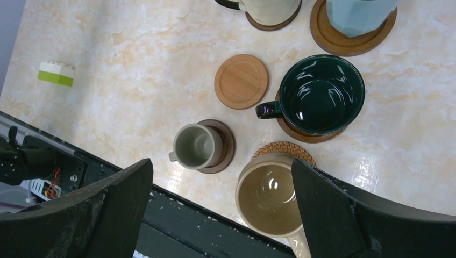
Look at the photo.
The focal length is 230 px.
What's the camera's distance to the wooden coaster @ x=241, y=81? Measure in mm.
375 mm

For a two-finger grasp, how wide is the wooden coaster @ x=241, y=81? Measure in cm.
9 cm

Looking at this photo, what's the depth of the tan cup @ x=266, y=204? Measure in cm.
31 cm

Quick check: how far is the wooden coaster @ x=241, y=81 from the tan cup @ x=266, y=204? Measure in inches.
8 in

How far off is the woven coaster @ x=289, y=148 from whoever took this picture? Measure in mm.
345 mm

